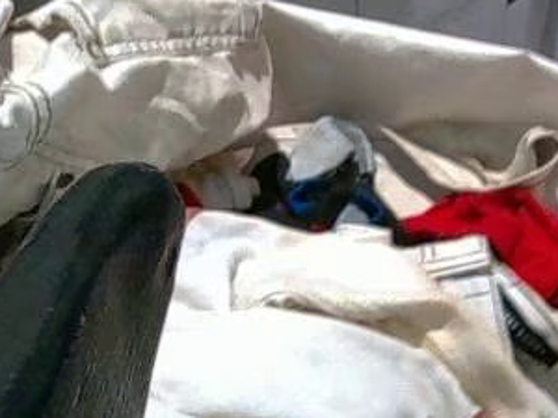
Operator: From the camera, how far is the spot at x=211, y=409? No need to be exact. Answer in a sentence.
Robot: Along the camera's viewing axis, the spot at x=211, y=409 is 0.26 meters out.
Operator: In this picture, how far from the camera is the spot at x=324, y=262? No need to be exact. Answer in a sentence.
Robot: By my estimate, the spot at x=324, y=262 is 0.34 meters from the camera.
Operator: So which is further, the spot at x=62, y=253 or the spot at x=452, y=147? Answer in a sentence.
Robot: In terms of distance to the camera, between the spot at x=62, y=253 and the spot at x=452, y=147 the larger belongs to the spot at x=452, y=147.
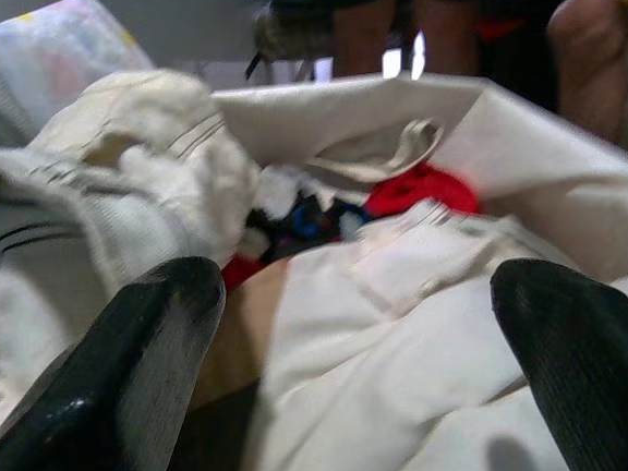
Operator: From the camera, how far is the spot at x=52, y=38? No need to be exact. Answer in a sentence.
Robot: Along the camera's viewing axis, the spot at x=52, y=38 is 0.40 meters out.
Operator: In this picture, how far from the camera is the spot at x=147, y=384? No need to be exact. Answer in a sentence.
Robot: By my estimate, the spot at x=147, y=384 is 0.07 meters from the camera.
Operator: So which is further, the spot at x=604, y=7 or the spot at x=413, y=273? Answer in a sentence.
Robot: In terms of distance to the camera, between the spot at x=604, y=7 and the spot at x=413, y=273 the larger belongs to the spot at x=604, y=7.
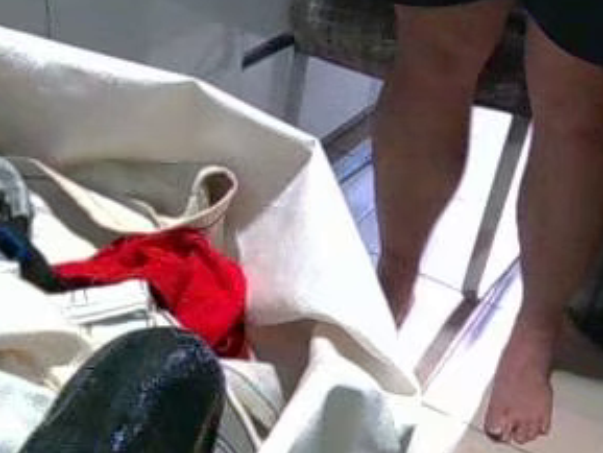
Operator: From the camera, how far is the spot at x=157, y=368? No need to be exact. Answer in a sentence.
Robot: Along the camera's viewing axis, the spot at x=157, y=368 is 0.09 meters out.
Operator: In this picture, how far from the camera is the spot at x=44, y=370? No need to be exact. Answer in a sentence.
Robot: By my estimate, the spot at x=44, y=370 is 0.33 meters from the camera.
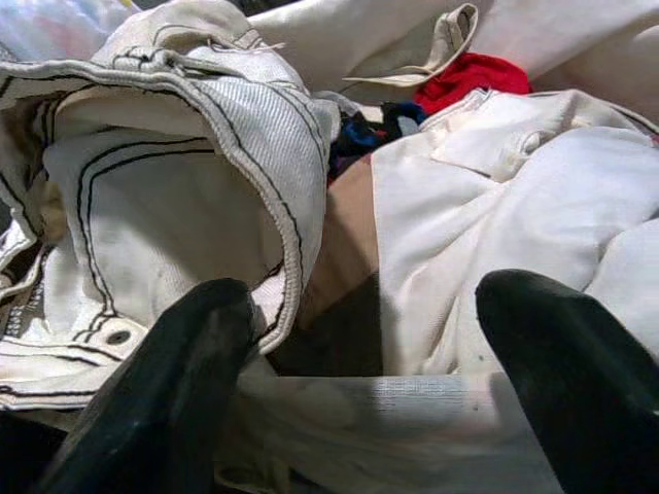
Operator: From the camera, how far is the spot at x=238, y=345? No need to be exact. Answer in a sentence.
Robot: Along the camera's viewing axis, the spot at x=238, y=345 is 0.09 meters out.
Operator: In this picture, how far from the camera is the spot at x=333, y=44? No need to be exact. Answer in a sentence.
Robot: By my estimate, the spot at x=333, y=44 is 0.35 meters from the camera.
